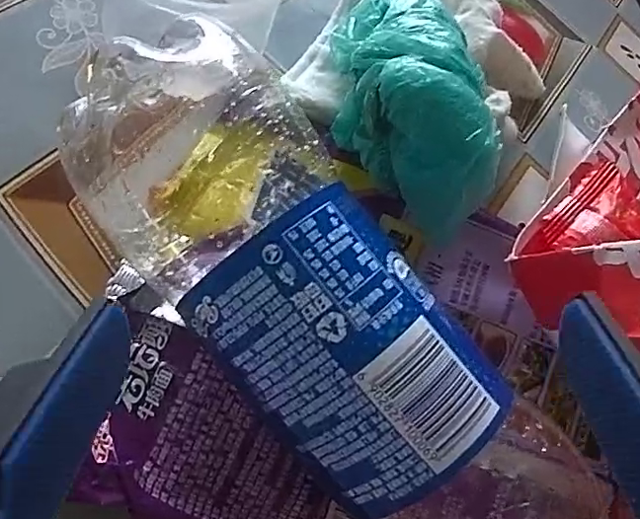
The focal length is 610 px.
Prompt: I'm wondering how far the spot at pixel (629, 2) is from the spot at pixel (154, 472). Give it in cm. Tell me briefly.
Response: Looks like 48.5 cm.

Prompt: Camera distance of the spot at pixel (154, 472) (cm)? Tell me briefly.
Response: It's roughly 17.6 cm from the lens.

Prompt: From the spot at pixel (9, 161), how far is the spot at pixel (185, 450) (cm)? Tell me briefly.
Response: The distance is about 12.2 cm.

